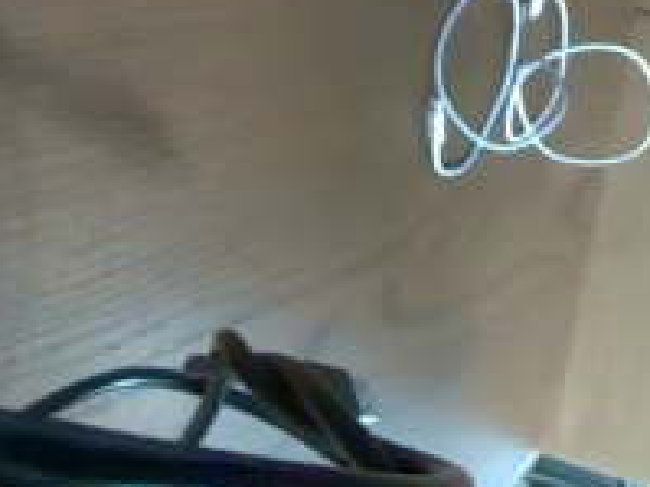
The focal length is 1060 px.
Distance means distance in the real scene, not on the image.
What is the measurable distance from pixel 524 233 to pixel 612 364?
0.25 m

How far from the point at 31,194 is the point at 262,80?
107 mm

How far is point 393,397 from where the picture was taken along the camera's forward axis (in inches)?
22.81

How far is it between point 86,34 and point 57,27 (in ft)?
0.04

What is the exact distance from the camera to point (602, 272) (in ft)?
2.94

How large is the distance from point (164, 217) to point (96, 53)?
2.66 inches

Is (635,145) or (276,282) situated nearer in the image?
(276,282)

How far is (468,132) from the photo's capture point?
567mm

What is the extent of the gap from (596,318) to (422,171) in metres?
0.43

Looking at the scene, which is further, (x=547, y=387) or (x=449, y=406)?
(x=547, y=387)

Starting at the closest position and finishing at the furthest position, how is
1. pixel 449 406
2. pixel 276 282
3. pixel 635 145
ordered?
pixel 276 282 < pixel 449 406 < pixel 635 145

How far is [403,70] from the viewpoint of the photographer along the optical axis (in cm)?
48.3

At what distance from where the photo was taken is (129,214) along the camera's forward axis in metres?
0.34

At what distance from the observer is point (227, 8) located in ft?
1.17

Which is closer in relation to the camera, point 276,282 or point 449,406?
point 276,282

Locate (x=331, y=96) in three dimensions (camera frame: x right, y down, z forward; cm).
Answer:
(0.4, -5.9, 43.3)

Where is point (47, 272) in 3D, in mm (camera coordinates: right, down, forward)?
(-74, 7, 322)

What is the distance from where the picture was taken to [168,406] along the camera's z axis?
394mm

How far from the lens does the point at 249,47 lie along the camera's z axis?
0.37 m

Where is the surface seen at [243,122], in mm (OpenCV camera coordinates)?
(-26, -42, 383)

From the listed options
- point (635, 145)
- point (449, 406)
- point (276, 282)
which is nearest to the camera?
point (276, 282)

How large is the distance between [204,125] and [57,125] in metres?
0.07

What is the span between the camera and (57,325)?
332 millimetres
